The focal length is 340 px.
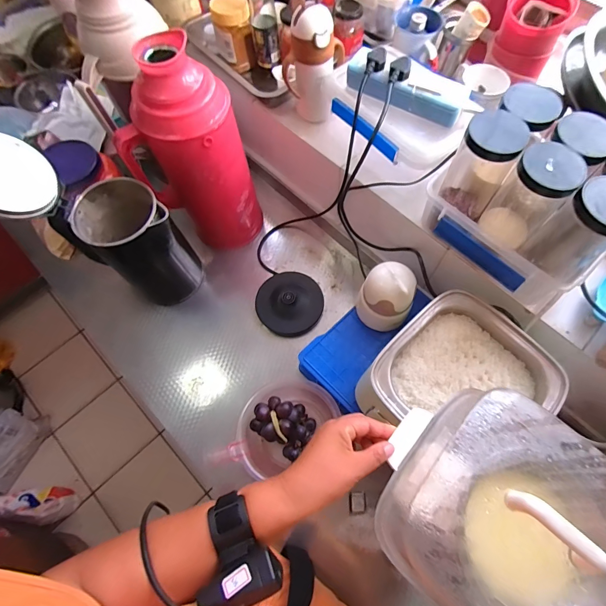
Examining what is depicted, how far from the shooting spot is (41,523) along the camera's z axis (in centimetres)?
105.9

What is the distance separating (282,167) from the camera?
31.21 inches

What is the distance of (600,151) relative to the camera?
40.3 cm

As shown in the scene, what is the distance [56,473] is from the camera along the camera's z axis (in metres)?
1.330

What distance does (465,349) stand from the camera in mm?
508

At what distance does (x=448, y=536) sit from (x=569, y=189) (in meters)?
0.390

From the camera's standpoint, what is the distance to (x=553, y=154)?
1.266ft

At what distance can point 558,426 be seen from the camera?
327 mm

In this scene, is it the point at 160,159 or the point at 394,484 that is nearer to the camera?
the point at 394,484

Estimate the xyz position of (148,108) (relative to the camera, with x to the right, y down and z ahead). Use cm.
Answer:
(-21.4, -27.2, 51.3)

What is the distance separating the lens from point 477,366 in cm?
49.9

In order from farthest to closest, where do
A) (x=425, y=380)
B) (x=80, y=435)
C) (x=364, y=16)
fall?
(x=80, y=435)
(x=364, y=16)
(x=425, y=380)

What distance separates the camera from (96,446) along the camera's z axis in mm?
1395

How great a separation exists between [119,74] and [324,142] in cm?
36.5

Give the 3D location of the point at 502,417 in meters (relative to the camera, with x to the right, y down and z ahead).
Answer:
(0.205, 0.118, 0.326)

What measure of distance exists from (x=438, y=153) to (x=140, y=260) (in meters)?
0.684

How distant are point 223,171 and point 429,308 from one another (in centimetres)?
41.7

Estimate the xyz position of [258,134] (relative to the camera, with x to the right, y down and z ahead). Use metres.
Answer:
(-0.091, -0.364, 0.772)

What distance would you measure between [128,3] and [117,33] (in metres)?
0.052

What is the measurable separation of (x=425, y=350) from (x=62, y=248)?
31.34 inches

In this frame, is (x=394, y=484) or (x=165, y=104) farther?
(x=165, y=104)

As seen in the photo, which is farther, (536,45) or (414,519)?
(536,45)

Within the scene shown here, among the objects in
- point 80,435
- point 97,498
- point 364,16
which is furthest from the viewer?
point 80,435
